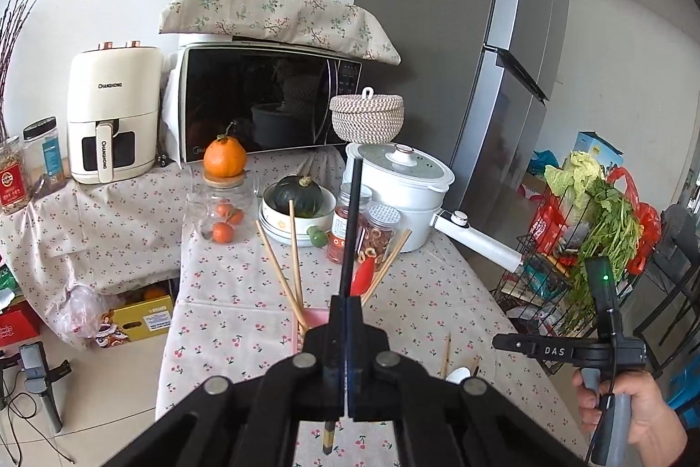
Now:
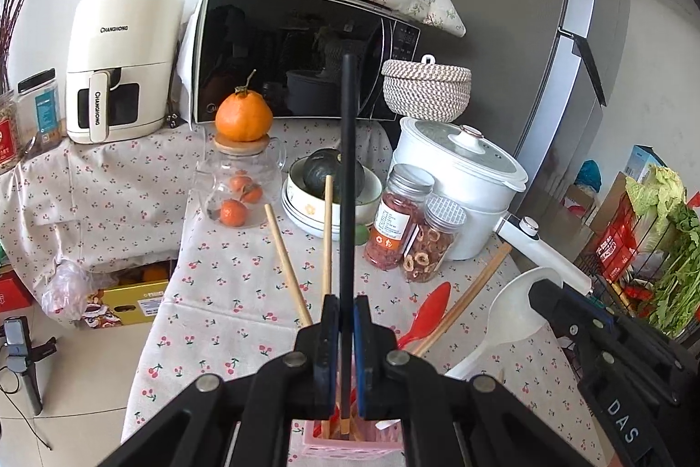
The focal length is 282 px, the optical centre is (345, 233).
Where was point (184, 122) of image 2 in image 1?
[172, 161]
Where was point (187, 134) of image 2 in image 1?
[177, 171]
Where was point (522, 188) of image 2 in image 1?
[447, 189]
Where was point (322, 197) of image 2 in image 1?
[288, 214]
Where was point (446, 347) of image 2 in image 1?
[396, 316]
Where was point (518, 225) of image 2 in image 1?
[449, 218]
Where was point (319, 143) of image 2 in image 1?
[284, 169]
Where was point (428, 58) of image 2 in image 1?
[368, 90]
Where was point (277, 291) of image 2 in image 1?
[264, 287]
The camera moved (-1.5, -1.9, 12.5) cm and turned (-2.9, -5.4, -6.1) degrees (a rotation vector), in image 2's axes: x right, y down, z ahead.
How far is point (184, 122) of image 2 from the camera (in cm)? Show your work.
Match in image 1: (172, 161)
Lens distortion: too large to triangulate
Depth by eye ≈ 46.2 cm
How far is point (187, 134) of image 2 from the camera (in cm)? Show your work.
Match in image 1: (177, 171)
Lens distortion: too large to triangulate
Depth by eye ≈ 44.3 cm
